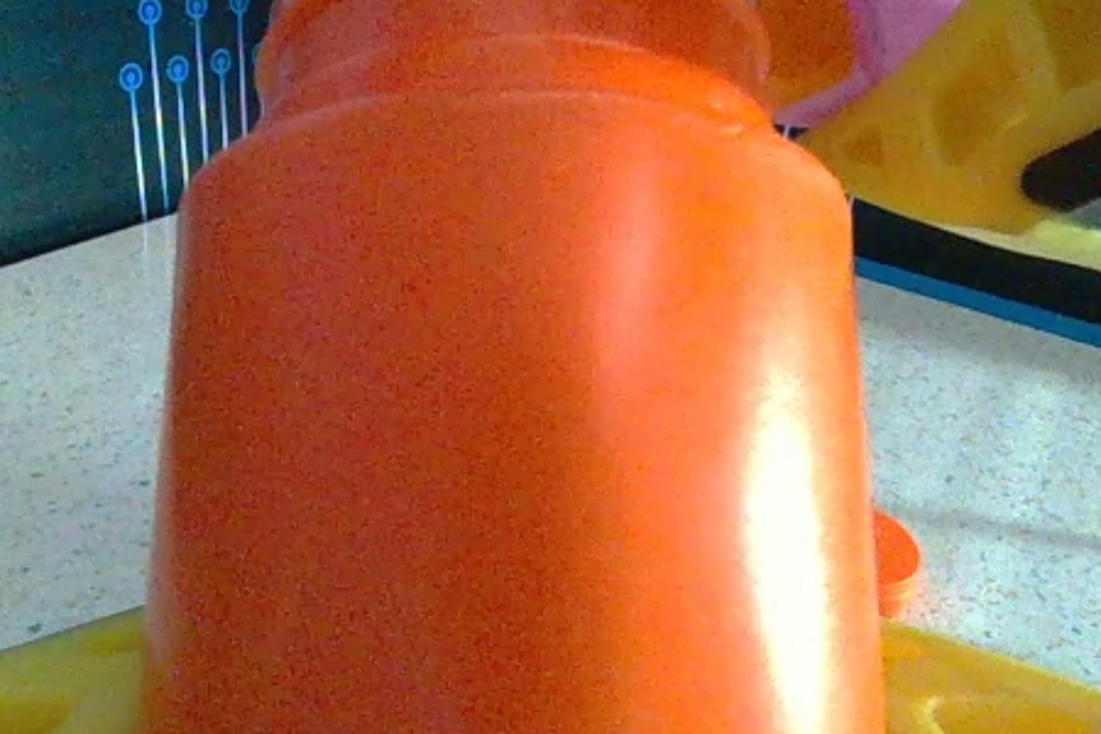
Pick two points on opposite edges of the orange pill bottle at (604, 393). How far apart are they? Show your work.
Actual span ≈ 4.7 cm
Edges: (170, 393), (862, 393)
Span in pixels = 862 - 170 = 692 px
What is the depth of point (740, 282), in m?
0.058
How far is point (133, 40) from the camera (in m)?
0.591
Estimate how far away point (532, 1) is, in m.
0.061
